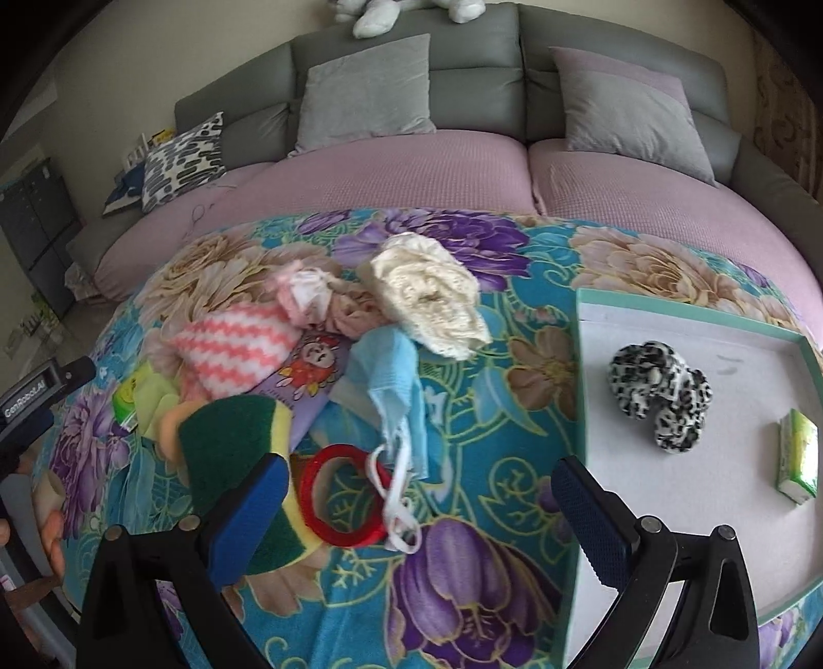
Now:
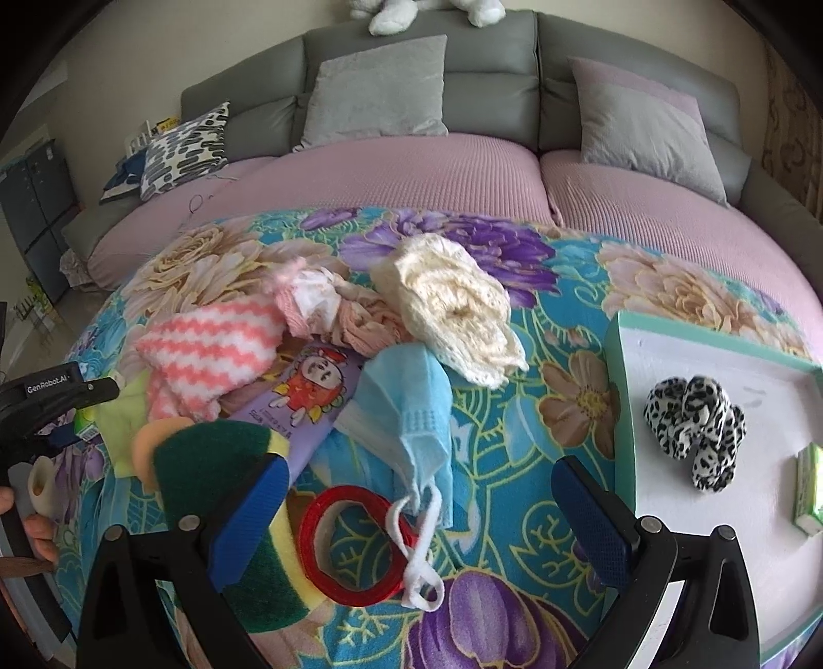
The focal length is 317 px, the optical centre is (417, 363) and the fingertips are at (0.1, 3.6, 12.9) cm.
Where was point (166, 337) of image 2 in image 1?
[199, 337]
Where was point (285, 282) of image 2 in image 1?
[284, 282]
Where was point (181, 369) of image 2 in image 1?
[212, 368]
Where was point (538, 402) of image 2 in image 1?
[505, 372]
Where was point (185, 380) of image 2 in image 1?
[216, 377]
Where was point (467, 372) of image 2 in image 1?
[432, 346]
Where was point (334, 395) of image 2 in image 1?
[328, 373]
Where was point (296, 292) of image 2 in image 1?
[294, 289]
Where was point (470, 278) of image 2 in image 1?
[438, 268]
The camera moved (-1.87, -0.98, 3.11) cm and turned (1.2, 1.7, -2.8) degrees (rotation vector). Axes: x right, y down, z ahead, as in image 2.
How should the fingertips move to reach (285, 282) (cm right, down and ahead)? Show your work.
Match in image 1: (284, 282)
Lens distortion: small
With the camera's turn undone = (284, 282) rotated by (-1.2, -1.7, 2.8) degrees = (278, 281)
Shift in x = 278 - 285 = -7 px, too small to triangulate
Estimated depth ~ 16.2 cm
Right of the camera ~ -7.3 cm
Down from the camera ~ -4.5 cm
From the fingertips = (right, down, depth) - fingertips = (-7.3, -4.5, 16.2) - (0.1, 3.6, 12.9) = (-7.4, -8.1, 3.3) cm
Between the fingers? no
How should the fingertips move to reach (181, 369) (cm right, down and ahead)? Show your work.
Match in image 1: (212, 368)
Lens distortion: too large to triangulate
Estimated depth ~ 15.5 cm
Right of the camera ~ -14.4 cm
Down from the camera ~ 0.4 cm
From the fingertips = (right, down, depth) - fingertips = (-14.4, 0.4, 15.5) - (0.1, 3.6, 12.9) = (-14.5, -3.2, 2.6) cm
Between the fingers? no
